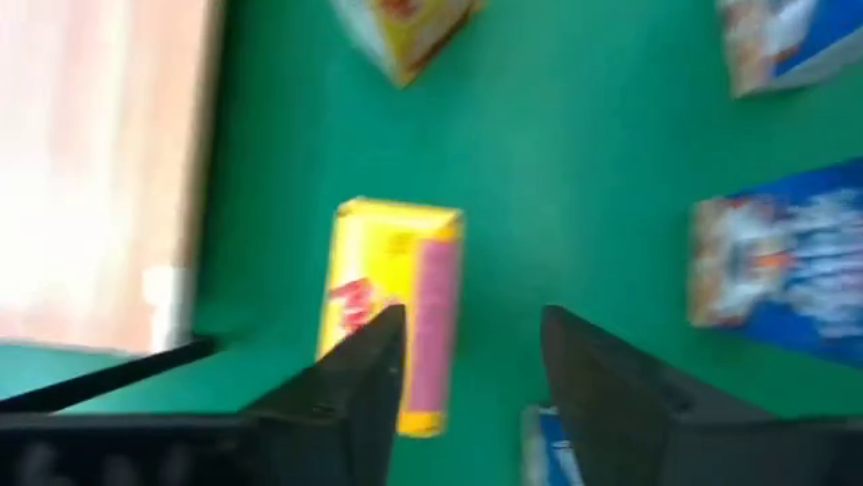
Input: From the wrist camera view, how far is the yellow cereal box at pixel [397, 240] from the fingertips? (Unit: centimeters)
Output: I'd put it at 4.2 centimeters.
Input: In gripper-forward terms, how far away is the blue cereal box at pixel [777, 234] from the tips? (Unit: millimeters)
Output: 84 millimeters in the pointing direction.
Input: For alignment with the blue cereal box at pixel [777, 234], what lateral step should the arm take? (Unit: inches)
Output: 5.5 inches right, roughly.
